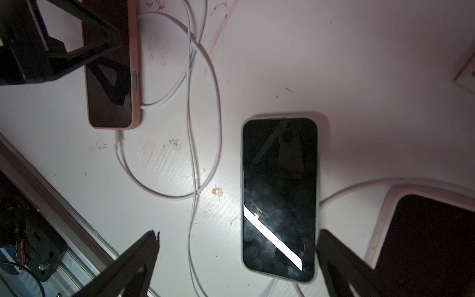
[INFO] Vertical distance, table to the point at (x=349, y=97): 0.0 cm
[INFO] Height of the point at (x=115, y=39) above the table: 4.4 cm
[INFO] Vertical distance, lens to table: 17.7 cm
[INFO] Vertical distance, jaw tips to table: 8.7 cm
